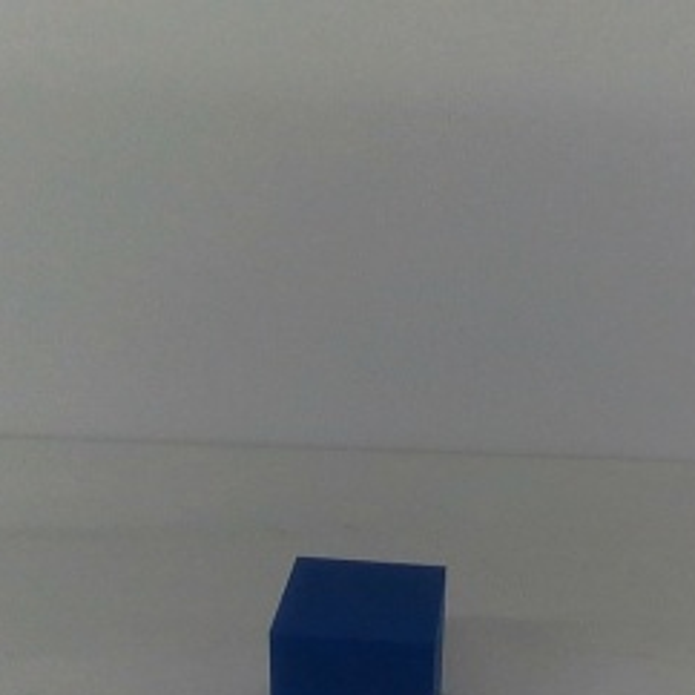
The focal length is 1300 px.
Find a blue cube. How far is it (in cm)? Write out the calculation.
Pixel: (357, 667)
Endpoints: (271, 661), (440, 672)
Size in the image = sqrt((440 - 271)^2 + (672 - 661)^2) = 169 px
Actual size: about 5.2 cm
Distance from the camera = focal length * actual size / size in the image = 1300 * 5.2 / 169 = 40.0 cm
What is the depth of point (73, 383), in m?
0.645
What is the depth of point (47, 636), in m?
0.474
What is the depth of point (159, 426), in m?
0.656
